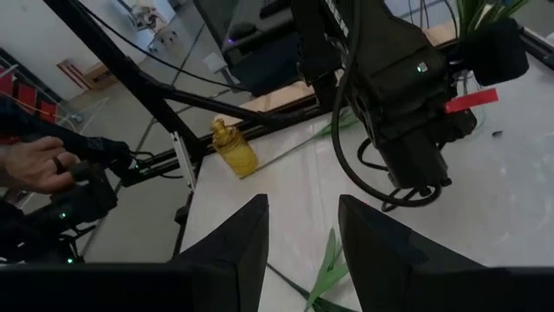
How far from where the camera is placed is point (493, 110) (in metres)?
0.460

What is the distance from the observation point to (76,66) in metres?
4.422

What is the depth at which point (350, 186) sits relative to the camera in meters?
0.485

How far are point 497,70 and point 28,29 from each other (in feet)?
18.285

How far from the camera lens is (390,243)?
6.8cm

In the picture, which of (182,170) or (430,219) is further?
(182,170)

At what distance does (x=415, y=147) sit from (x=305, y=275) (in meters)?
0.248

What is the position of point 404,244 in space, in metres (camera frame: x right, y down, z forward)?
(0.030, 0.021, 0.067)

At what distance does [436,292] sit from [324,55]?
0.532 meters

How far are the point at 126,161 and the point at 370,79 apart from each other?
0.749 m

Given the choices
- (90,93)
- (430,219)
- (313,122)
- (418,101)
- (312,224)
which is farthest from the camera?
(90,93)

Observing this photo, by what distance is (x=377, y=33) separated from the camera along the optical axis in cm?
24.5

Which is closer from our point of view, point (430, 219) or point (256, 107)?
point (430, 219)

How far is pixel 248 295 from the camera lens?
70 mm

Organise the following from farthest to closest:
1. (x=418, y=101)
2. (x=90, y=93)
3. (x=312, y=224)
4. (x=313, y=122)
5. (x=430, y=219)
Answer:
(x=90, y=93) > (x=313, y=122) > (x=312, y=224) > (x=430, y=219) > (x=418, y=101)

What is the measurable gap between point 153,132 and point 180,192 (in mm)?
2598

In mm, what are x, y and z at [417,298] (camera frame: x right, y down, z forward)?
(28, 29, 57)

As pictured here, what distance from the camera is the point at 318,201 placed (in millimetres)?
493

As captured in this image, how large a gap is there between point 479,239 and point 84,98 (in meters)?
5.501

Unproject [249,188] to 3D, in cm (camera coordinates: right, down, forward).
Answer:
(-6.1, 6.4, 58.9)

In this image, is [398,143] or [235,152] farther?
[235,152]

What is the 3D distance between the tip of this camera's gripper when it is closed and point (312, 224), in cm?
37.4

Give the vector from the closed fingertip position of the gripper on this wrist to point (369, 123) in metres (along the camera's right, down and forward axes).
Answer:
(0.077, -0.052, 0.166)

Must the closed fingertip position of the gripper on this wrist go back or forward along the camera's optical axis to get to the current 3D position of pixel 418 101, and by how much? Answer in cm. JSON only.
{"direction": "forward", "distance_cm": 13.4}

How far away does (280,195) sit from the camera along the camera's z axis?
0.541 metres

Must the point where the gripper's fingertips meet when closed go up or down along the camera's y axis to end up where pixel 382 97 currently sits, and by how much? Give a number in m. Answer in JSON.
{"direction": "up", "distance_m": 0.069}

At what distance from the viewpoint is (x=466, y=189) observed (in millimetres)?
396
